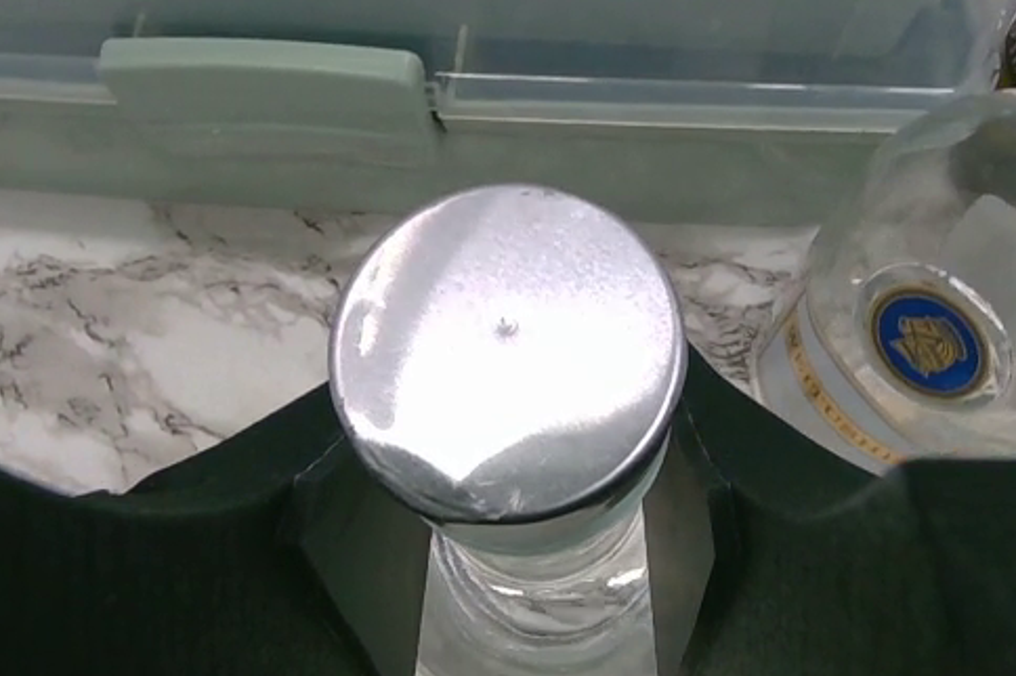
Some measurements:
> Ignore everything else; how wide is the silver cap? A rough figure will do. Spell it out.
Three centimetres
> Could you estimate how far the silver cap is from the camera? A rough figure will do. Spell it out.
Eight centimetres
